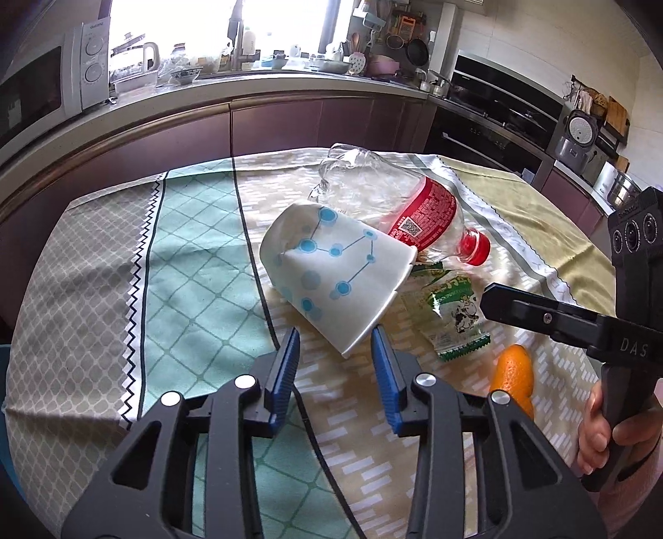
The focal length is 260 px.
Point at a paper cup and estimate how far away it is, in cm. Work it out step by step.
Position in the image: (337, 268)
Edges: (298, 310), (361, 222)
Span in the image = √((361 − 298)² + (310 − 222)²) = 108 px
Physical span ≈ 6.0 cm
Distance = focal length × physical span / span in the image = 260 × 6.0 / 108 = 14.4 cm
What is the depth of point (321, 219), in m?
0.144
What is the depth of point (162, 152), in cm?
39.8
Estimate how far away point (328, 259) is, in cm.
13.4
